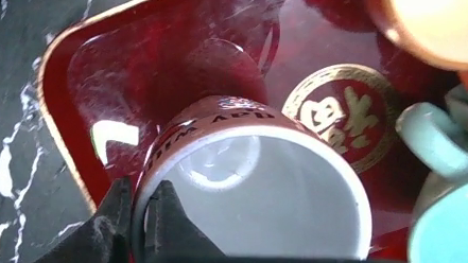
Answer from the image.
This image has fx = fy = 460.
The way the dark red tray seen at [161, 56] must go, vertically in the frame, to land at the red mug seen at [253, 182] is down.
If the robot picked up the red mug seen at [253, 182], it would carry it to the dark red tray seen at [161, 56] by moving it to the left in the frame.
